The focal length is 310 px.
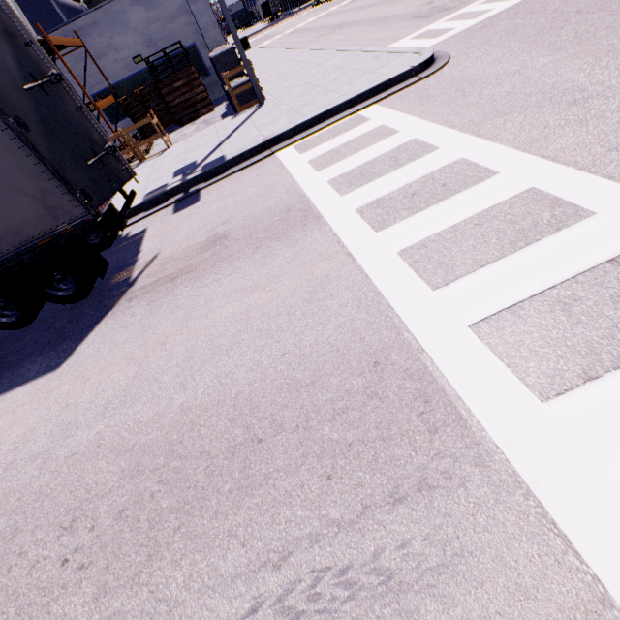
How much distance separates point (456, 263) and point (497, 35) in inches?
358

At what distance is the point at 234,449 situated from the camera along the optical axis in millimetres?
2859

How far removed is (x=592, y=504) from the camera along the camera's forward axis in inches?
72.2

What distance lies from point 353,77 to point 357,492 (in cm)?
1120

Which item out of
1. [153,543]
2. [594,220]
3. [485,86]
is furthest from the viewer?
[485,86]

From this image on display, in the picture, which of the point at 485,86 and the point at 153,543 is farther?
the point at 485,86

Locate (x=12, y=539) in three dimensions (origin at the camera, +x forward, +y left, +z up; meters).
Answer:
(3.04, 2.92, -2.25)

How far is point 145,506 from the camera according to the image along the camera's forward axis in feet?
9.16

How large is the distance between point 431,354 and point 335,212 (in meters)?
3.08

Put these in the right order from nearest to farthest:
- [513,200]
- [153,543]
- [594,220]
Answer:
[153,543] → [594,220] → [513,200]

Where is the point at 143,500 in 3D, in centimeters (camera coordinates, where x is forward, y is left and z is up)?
(283, 152, -174)

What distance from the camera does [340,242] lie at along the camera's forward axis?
4465mm

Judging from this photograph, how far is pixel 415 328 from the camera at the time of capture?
3.06 meters

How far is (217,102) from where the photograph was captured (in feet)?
55.2

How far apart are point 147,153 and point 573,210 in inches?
604

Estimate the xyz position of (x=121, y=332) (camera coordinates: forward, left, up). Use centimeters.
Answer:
(486, 296, -36)

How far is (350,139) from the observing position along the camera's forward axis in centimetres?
696

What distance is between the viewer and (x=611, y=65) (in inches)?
204

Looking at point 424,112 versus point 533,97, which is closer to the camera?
point 533,97

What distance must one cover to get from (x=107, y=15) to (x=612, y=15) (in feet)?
63.4

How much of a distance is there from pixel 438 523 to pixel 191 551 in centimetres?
187

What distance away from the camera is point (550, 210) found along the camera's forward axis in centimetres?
349

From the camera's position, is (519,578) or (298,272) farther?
(298,272)
